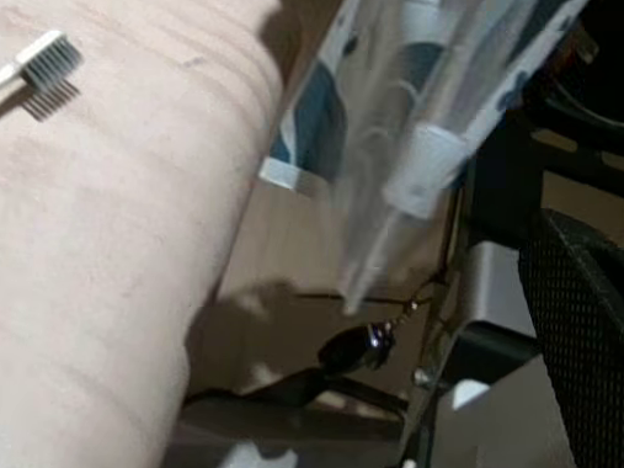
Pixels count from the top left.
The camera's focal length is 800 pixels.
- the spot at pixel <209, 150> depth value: 12.2 inches
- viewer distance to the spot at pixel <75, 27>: 12.3 inches
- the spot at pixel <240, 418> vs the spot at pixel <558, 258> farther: The spot at pixel <240, 418>
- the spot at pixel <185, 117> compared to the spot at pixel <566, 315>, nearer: The spot at pixel <566, 315>
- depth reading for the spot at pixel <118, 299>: 10.4 inches
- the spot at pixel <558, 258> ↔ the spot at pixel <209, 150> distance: 8.3 inches
